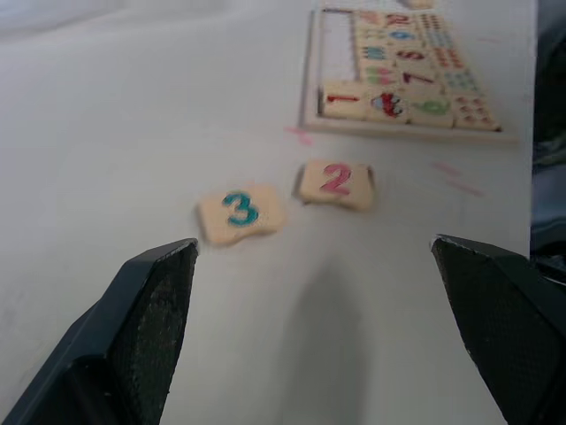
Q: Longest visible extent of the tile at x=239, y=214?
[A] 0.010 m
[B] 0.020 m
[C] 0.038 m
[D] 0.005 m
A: C
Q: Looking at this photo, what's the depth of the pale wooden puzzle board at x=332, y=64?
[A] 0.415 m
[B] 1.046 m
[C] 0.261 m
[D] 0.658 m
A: C
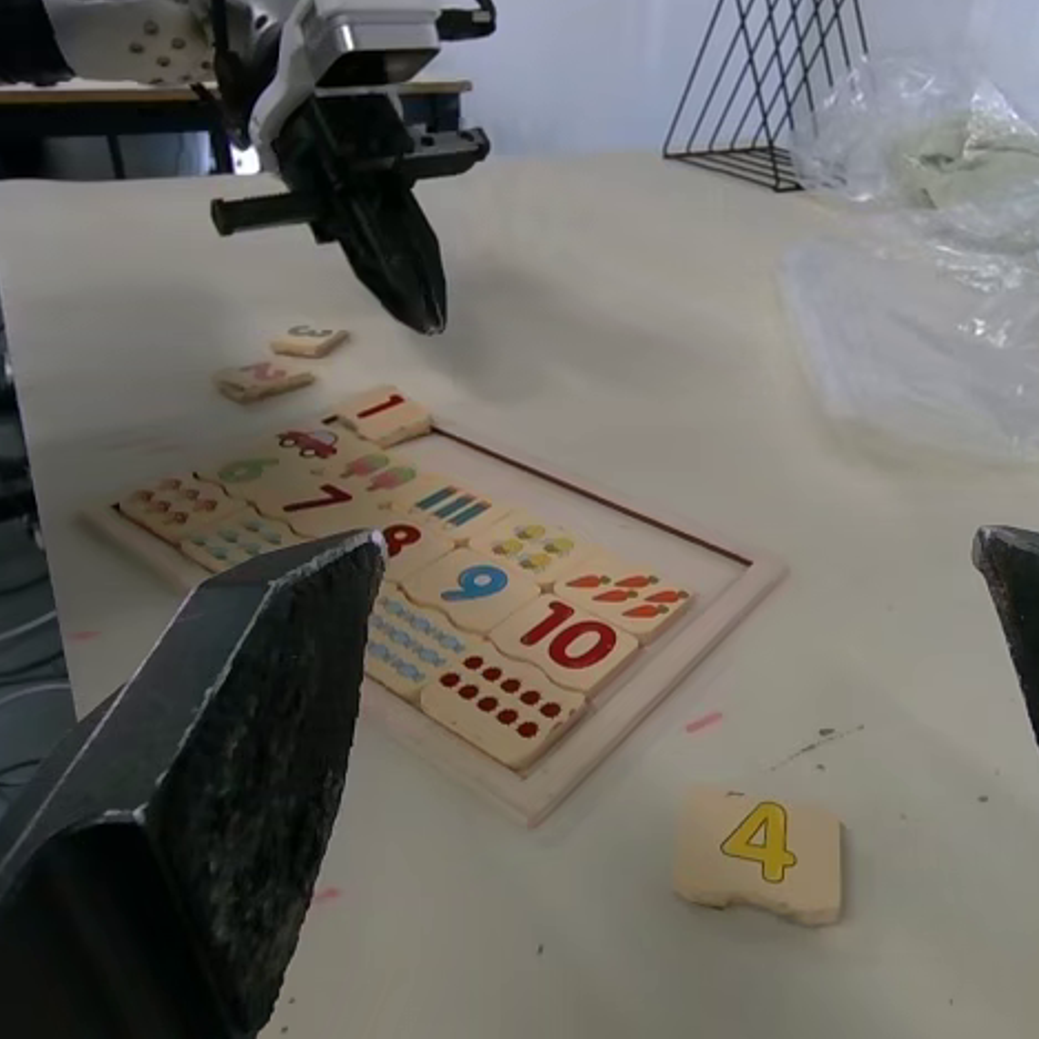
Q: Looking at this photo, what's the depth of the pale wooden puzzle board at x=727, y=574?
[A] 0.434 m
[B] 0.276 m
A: B
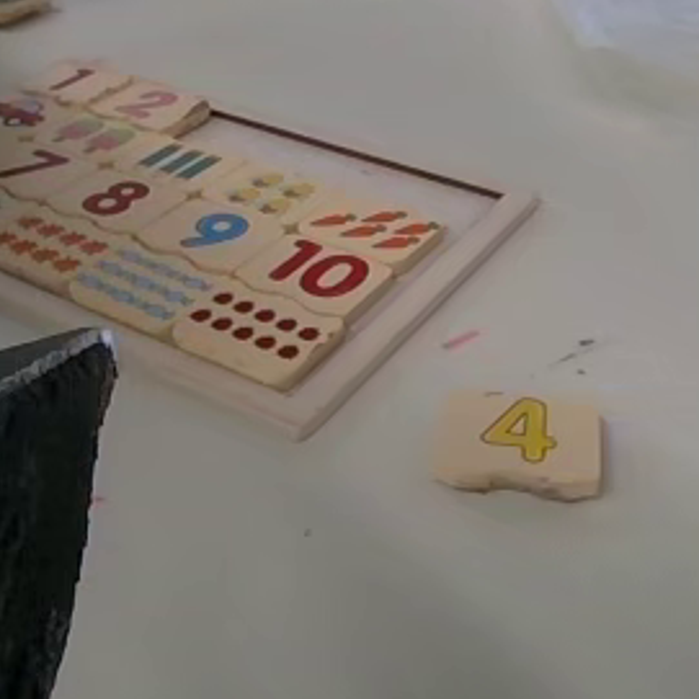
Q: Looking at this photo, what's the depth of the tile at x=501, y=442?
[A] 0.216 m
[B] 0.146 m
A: A
